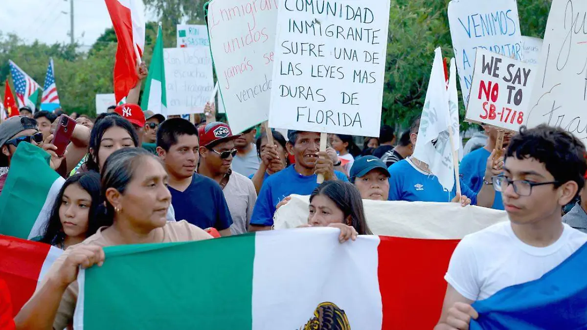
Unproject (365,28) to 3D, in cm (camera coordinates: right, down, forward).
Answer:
(49, -94, 500)

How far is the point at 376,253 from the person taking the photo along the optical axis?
358cm

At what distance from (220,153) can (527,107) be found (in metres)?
2.30

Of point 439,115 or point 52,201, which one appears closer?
point 52,201

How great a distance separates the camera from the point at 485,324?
2.77m

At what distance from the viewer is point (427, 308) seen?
3.59 metres

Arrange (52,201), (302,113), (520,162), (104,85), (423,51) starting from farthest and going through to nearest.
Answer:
(104,85) → (423,51) → (302,113) → (52,201) → (520,162)

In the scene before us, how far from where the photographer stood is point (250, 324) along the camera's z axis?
322 cm

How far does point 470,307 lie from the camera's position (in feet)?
8.86

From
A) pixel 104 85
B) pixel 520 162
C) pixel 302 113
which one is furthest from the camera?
pixel 104 85

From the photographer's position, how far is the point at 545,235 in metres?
2.76

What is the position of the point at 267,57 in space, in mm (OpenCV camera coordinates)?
(-198, -816, 5539)

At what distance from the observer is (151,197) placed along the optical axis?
3.06m

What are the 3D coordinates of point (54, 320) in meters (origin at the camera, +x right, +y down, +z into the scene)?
(-0.93, 0.61, 2.86)

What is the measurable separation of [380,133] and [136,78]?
433cm

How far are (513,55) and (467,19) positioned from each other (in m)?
0.51

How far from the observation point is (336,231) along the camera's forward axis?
3.45 m

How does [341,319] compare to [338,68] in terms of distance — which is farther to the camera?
[338,68]

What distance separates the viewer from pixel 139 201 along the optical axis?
120 inches

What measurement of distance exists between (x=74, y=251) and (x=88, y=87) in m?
34.5

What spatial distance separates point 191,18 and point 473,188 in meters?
28.1

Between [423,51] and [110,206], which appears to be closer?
[110,206]

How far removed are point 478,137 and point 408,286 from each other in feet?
19.7
